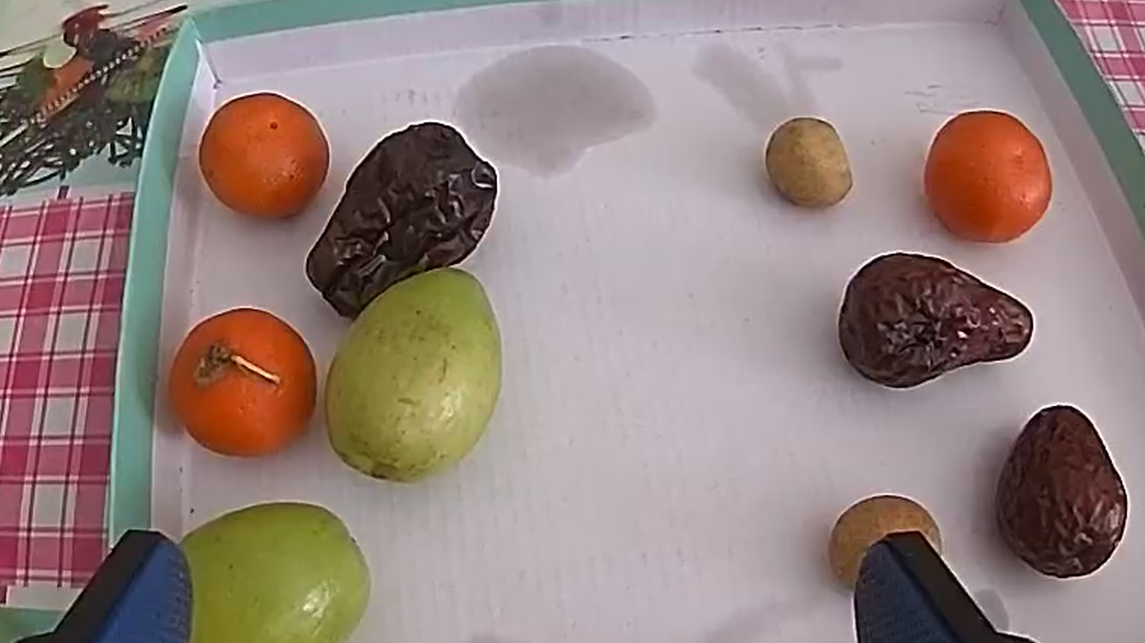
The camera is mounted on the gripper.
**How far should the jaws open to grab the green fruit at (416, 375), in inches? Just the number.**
1.5

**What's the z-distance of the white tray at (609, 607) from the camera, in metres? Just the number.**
0.207

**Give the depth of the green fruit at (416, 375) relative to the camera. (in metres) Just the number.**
0.199

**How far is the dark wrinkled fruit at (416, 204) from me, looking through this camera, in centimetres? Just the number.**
23.1

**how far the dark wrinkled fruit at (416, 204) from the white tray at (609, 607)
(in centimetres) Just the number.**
10.9

